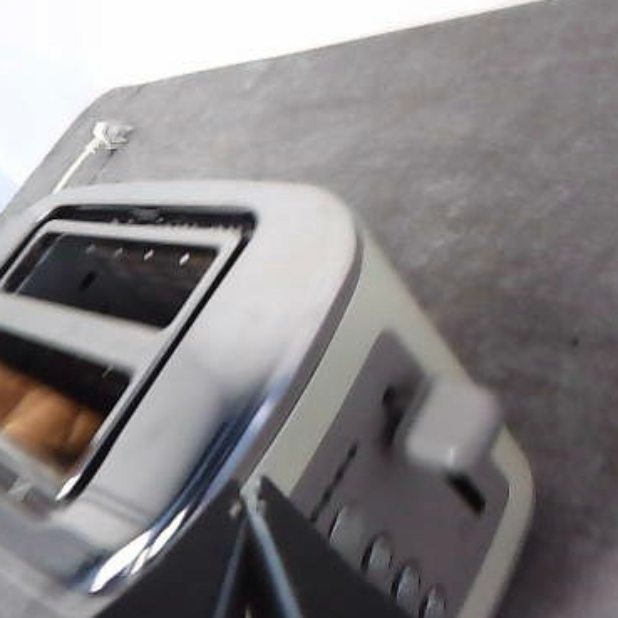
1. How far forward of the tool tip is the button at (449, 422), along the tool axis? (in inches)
Around 3.7 inches forward.
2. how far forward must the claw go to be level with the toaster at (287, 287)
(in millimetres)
111 millimetres from the fingertips.
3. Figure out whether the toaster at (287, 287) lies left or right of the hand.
Confirmed: right.
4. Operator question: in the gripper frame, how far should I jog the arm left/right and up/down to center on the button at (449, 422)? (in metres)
The gripper should go 0.058 metres to the right and 0.027 metres down.
